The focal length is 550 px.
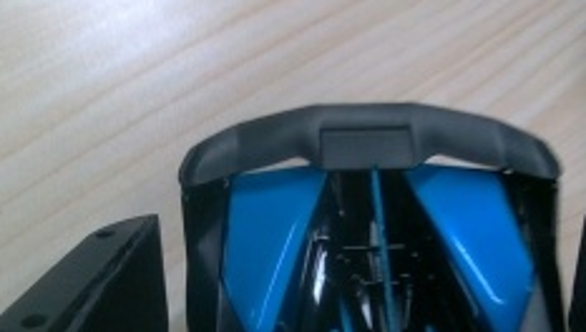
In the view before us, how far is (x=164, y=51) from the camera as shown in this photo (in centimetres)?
15.9

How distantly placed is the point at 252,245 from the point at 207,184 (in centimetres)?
1.3

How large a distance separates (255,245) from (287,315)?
1.2 centimetres

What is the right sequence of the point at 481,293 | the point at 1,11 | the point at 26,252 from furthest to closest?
1. the point at 1,11
2. the point at 26,252
3. the point at 481,293

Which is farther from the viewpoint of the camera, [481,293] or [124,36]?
[124,36]

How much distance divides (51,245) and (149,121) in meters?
0.040

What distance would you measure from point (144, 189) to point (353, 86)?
6.2 cm

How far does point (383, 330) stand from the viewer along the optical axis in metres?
0.077

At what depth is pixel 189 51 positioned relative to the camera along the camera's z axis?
0.522 ft

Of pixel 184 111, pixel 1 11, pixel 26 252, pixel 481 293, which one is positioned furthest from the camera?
pixel 1 11

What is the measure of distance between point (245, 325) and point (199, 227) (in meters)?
0.017

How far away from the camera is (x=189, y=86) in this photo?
0.152 metres

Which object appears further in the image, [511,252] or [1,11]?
[1,11]

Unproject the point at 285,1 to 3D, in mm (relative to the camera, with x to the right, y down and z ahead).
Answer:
(-2, -50, 171)

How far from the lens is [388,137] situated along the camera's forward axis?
0.284 feet

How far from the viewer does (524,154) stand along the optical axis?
3.41 inches

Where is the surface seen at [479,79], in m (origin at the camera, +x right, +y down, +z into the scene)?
(0.053, -0.024, 0.154)

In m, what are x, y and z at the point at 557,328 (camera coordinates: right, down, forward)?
(0.039, 0.024, 0.077)

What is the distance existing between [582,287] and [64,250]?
0.351ft

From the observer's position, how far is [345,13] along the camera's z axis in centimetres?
16.8

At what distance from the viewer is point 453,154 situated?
85mm

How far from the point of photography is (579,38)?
0.535ft

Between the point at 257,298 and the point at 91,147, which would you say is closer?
the point at 257,298
